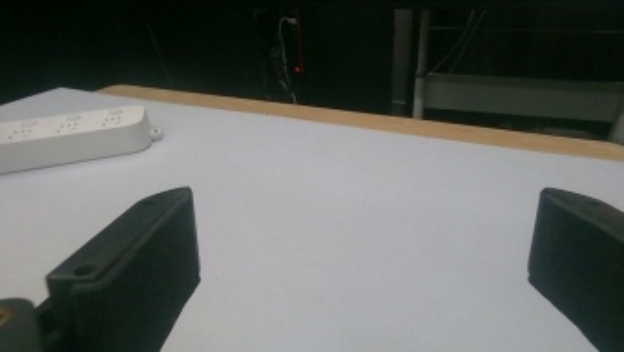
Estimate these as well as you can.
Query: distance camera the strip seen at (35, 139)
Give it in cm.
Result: 38.8 cm
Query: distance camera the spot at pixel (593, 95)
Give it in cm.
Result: 150.3 cm
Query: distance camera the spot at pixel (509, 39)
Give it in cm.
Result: 191.5 cm
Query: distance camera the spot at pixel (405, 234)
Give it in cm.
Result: 28.7 cm
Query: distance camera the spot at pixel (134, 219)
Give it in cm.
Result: 7.7 cm
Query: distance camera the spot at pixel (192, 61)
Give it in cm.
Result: 164.0 cm
